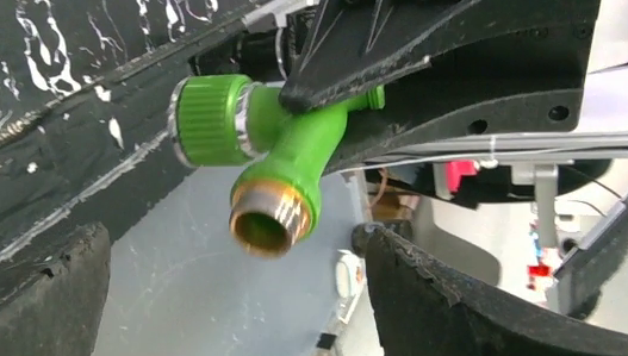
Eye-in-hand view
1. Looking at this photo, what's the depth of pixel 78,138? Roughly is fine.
39 cm
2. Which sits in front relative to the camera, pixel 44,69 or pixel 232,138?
Pixel 232,138
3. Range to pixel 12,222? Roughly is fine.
34 cm
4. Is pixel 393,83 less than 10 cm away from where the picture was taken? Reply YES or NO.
NO
